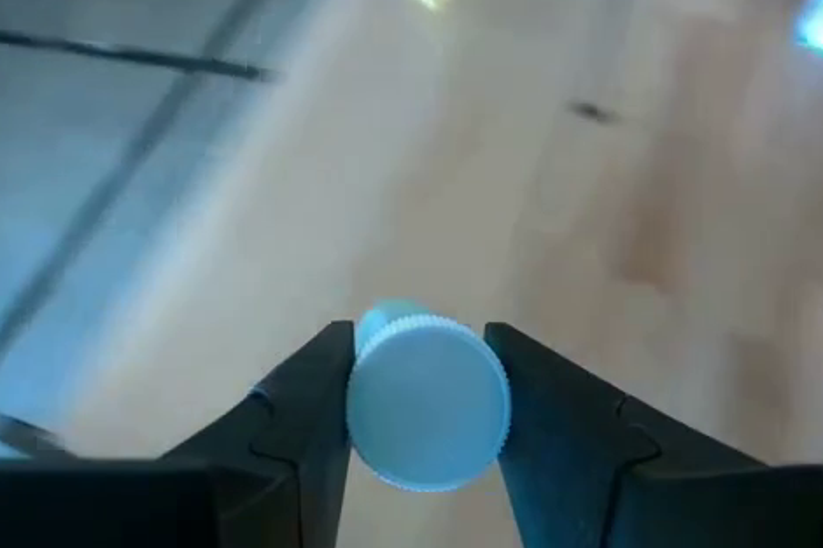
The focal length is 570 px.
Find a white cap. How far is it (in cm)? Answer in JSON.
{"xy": [424, 403], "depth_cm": 8.7}
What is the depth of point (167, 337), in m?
0.308
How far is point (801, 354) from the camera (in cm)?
35.2
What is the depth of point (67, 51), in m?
2.375
